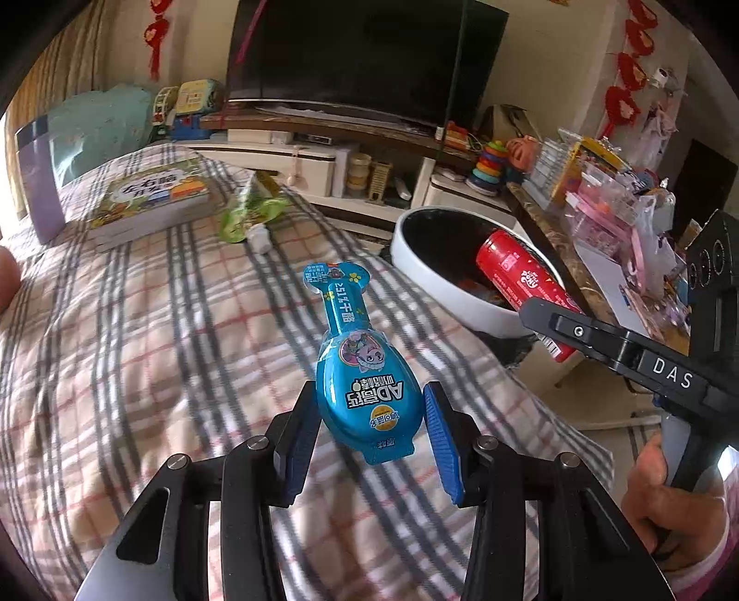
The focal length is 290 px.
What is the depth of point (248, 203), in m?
0.246
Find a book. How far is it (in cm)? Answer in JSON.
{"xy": [152, 195], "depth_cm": 24.3}
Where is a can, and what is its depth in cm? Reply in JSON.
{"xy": [509, 266], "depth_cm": 15.3}
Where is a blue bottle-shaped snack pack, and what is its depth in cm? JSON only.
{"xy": [368, 393], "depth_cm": 10.5}
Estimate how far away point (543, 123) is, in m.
0.986
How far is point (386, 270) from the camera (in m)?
0.239
